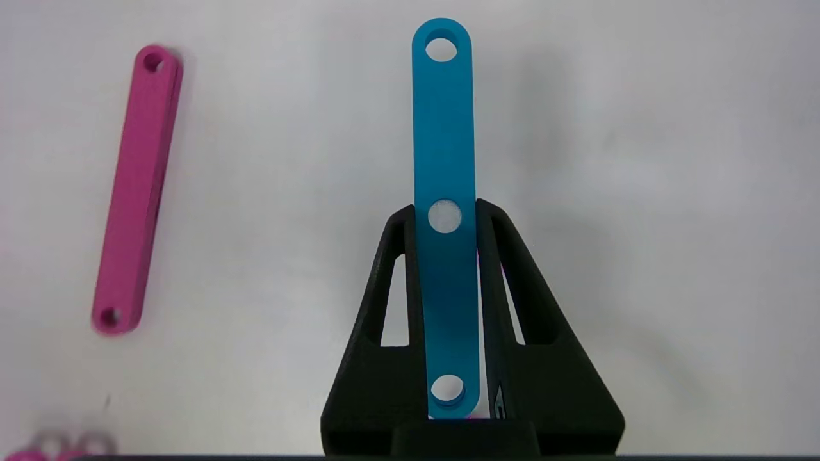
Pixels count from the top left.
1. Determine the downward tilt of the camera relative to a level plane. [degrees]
84
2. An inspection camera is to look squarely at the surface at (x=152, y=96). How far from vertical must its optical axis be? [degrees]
2
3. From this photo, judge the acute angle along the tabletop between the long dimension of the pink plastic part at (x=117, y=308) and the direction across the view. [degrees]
82
